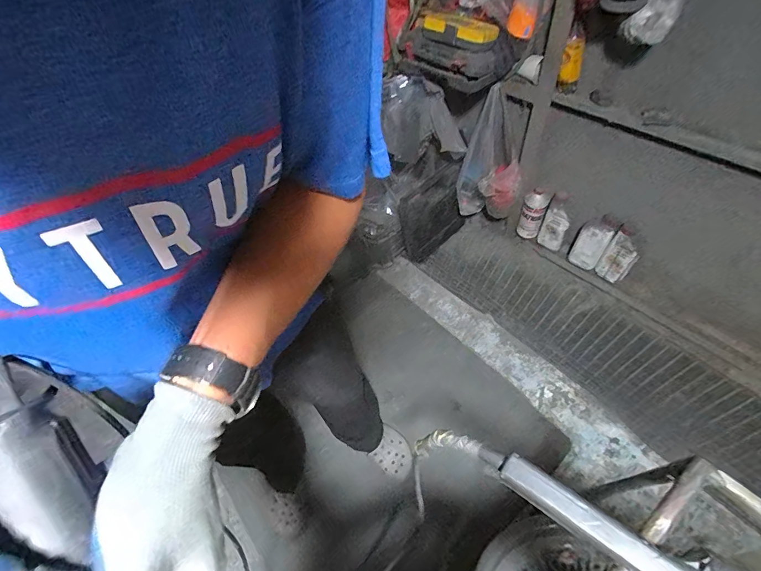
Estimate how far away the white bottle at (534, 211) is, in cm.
142.9
